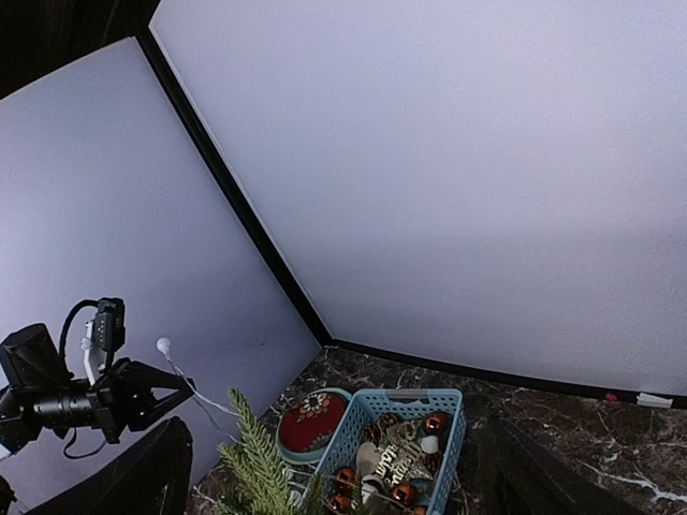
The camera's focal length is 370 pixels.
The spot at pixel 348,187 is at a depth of 0.619 m.
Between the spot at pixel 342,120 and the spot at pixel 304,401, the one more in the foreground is the spot at pixel 342,120.
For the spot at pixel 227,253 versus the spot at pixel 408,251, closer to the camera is the spot at pixel 408,251.
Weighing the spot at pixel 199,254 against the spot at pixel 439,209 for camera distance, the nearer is the spot at pixel 439,209.
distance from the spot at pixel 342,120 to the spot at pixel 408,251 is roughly 0.243 m
